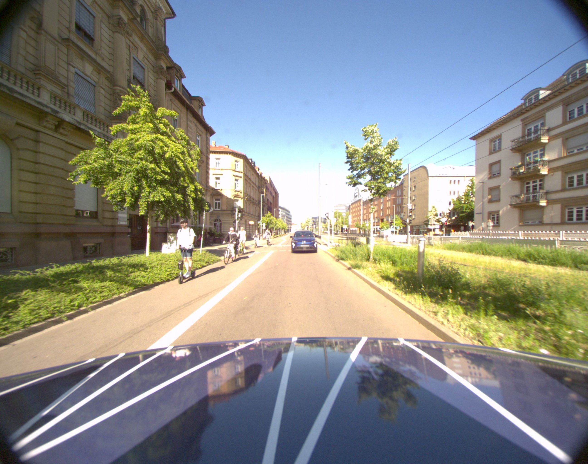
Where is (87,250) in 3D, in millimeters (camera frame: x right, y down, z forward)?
(-10638, 801, 10600)

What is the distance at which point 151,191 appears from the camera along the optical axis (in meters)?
8.11

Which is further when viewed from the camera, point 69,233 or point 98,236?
point 98,236

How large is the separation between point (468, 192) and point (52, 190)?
211 ft

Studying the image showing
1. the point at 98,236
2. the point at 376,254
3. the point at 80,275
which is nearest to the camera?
the point at 80,275

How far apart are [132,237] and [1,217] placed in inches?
249

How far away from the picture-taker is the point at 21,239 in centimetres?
804

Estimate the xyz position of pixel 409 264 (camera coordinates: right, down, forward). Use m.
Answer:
(4.36, 1.13, 7.89)

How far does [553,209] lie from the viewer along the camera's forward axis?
20.3m

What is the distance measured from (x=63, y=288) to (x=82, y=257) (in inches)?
286

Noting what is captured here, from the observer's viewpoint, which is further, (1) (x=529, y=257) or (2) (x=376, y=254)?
(1) (x=529, y=257)

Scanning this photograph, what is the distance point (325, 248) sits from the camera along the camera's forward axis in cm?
1774

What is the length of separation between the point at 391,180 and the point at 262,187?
4956 centimetres

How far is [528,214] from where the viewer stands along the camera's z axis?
22757mm

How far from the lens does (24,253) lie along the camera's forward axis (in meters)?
8.03

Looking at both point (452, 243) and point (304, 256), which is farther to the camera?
point (452, 243)

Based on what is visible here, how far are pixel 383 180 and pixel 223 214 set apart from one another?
33.3 m

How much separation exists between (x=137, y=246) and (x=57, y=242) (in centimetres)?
535

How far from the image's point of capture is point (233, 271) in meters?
8.95

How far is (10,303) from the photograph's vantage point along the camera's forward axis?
392 cm

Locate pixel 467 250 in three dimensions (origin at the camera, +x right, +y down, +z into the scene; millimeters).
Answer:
(12339, 1126, 14761)

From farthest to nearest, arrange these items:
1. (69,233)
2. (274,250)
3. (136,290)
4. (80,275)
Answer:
(274,250) → (69,233) → (80,275) → (136,290)

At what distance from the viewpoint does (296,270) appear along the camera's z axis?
28.6 ft
